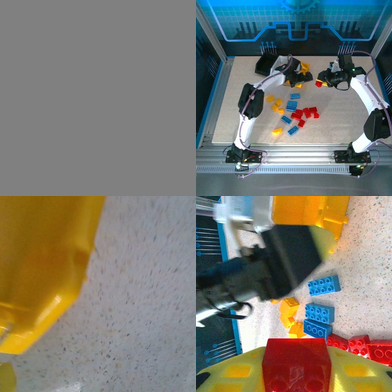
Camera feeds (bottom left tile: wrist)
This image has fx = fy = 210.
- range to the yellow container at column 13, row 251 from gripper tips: 10.7 centimetres
